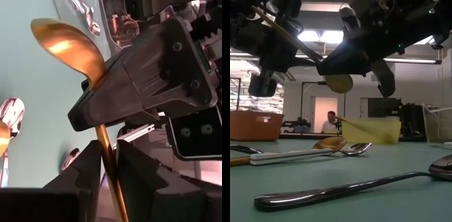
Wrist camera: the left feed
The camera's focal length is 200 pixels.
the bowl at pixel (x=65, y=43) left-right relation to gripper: Left.
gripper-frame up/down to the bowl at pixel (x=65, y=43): Up 2.1 inches.
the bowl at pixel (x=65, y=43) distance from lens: 3.6 inches.
